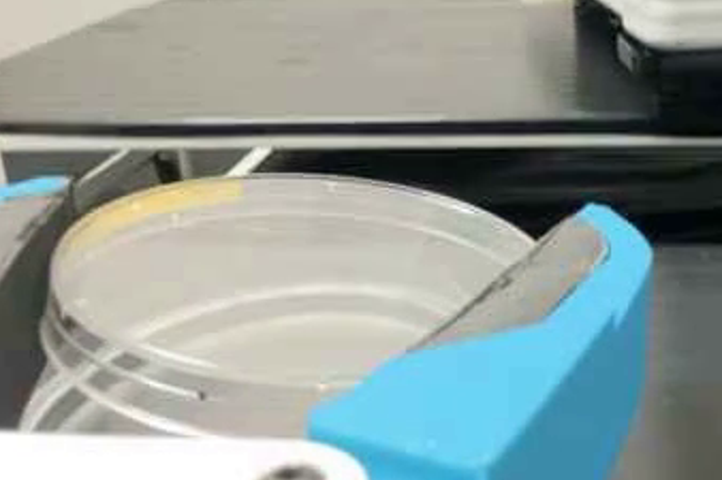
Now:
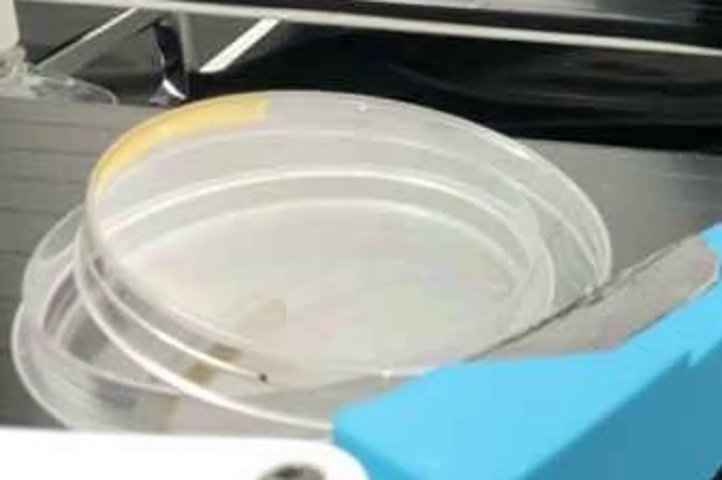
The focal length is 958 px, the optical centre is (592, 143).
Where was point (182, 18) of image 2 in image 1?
[181, 153]
